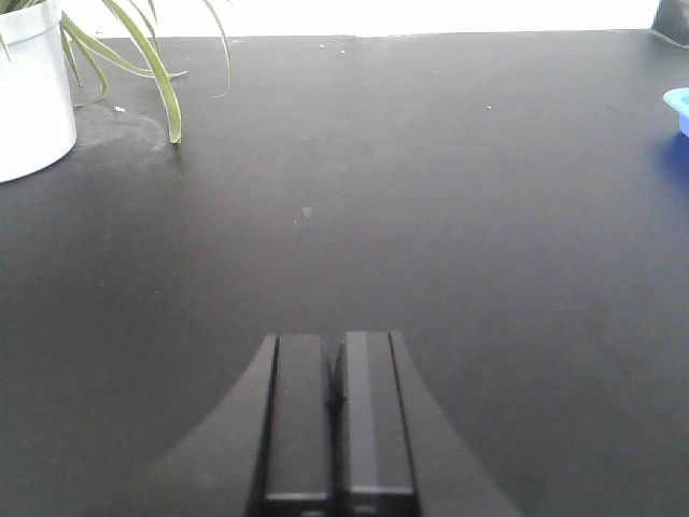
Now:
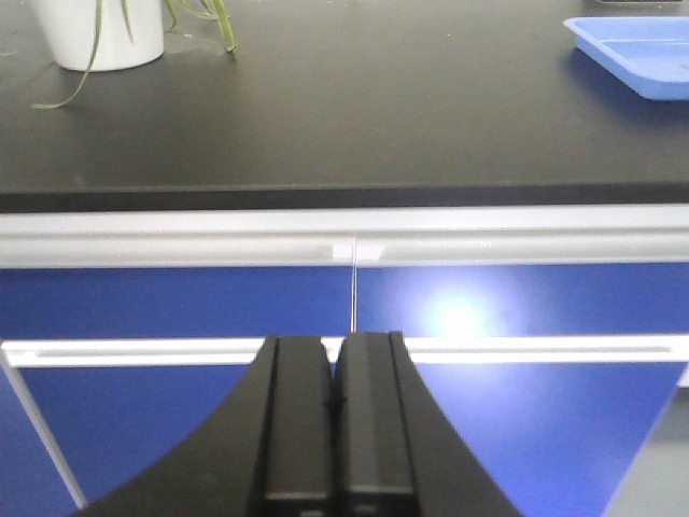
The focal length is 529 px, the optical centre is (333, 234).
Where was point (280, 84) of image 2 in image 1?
[243, 216]
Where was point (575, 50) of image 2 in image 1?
[679, 135]
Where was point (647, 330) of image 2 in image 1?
out of view
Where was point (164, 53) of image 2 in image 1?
[77, 145]
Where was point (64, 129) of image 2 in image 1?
out of view
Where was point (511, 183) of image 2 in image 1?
out of view
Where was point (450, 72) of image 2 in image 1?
[506, 187]
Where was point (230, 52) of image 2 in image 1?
[175, 144]
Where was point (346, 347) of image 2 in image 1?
on the gripper
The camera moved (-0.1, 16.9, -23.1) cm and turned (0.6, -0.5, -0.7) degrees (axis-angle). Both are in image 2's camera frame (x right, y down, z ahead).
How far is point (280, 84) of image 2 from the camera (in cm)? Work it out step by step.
In image 1: (243, 216)
Lens distortion: small
With the camera's turn undone = (243, 216) rotated by (-0.6, 0.5, 0.7) degrees = (248, 220)
Disparity in y = 220 - 84 = 136 px
Pixels from centre = 220 - 234 = -14 px
Depth = (focal length · move down - pixels from centre · move ahead) / disparity = (529 · 16.9 - (-14) · (-23.1)) / 136 = (8940.1 - 323.4) / 136 = 8616.7 / 136 = 63.4 cm
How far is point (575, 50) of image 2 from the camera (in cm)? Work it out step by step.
In image 1: (679, 135)
Lens distortion: small
With the camera's turn undone = (679, 135) rotated by (-0.6, 0.5, 0.7) degrees = (686, 144)
Disparity in x = 686 - 575 = 111 px
Pixels from centre = 686 - 333 = 353 px
Depth = (focal length · move right - pixels from centre · move ahead) / disparity = (529 · (-0.1) - 353 · (-23.1)) / 111 = (-52.9 - (-8154.3)) / 111 = 8101.4 / 111 = 73.0 cm
